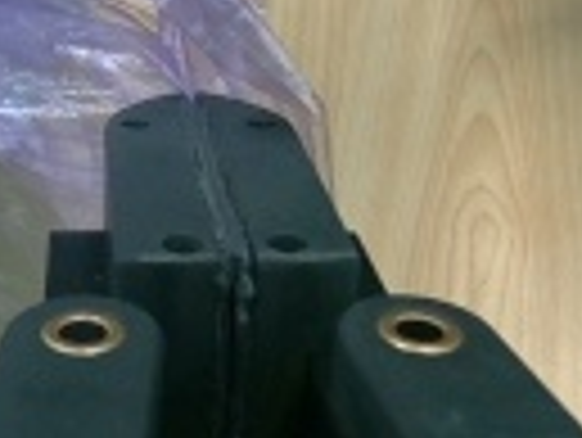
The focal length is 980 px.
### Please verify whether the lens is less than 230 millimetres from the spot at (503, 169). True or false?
False.

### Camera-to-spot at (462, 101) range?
408 millimetres.

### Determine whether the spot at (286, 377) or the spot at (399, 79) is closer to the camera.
The spot at (286, 377).

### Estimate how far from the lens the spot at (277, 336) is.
86 millimetres.

